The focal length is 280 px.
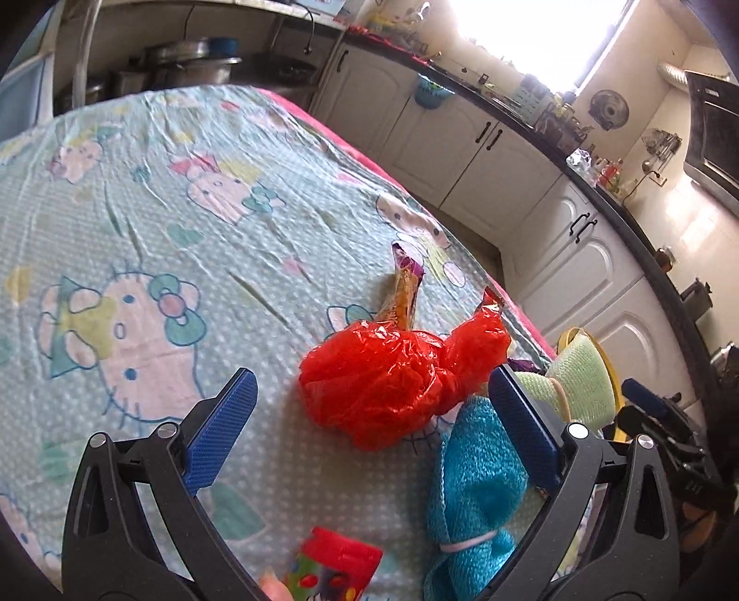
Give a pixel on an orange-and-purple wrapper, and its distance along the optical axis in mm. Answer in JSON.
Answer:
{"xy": [404, 287], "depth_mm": 189}

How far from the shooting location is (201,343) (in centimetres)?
13.2

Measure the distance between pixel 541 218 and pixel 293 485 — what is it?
1.454 meters

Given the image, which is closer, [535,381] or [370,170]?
[535,381]

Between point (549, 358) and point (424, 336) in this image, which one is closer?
point (424, 336)

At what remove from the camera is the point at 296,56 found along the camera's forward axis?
1023 millimetres

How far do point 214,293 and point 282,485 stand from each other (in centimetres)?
11.4

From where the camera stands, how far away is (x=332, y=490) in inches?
4.56

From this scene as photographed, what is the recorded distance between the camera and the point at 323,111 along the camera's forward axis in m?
1.240

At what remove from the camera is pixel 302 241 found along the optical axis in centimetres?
21.1

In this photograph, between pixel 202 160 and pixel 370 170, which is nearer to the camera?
pixel 202 160

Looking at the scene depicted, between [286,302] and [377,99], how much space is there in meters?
1.346

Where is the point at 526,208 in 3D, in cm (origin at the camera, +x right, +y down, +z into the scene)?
(82.5, -44.9, 128.0)

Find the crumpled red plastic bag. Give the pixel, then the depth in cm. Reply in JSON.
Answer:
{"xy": [393, 379], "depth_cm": 11.8}

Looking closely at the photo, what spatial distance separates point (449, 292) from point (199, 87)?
511 millimetres

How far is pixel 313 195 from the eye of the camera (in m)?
0.248

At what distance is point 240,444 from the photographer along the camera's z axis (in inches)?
4.41

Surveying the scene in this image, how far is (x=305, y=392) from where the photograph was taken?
5.21 inches

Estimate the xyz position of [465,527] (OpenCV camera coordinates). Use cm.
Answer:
(4.7, 11.3, 9.8)
